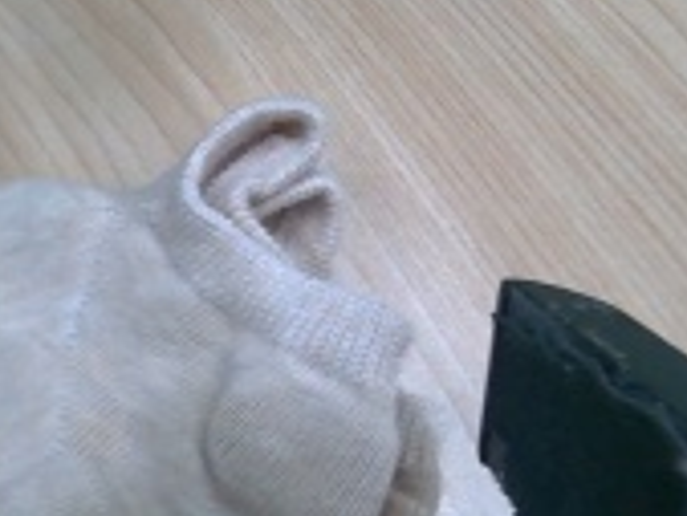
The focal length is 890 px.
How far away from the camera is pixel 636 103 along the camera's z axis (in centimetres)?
19.9

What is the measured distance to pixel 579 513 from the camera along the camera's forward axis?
0.087 m

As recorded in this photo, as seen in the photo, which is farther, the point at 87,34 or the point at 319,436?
the point at 87,34

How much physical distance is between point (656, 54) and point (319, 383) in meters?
0.138

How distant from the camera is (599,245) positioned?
0.179 m

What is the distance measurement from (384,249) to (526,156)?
0.121 ft

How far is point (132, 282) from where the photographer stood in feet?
0.426

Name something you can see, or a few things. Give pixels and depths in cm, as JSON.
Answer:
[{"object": "sock", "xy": [193, 497], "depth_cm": 11.7}]

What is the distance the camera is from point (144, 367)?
12.0 centimetres

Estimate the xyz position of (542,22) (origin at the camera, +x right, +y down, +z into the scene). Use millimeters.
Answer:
(42, -52, 211)

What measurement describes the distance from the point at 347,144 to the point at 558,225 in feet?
0.145

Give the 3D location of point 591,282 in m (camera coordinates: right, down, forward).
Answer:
(0.044, 0.005, 0.174)

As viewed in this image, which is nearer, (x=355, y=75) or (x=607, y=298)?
(x=607, y=298)

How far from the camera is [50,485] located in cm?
10.4

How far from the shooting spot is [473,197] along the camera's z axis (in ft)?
0.602

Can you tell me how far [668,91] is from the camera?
201 millimetres

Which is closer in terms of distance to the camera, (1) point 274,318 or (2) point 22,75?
(1) point 274,318
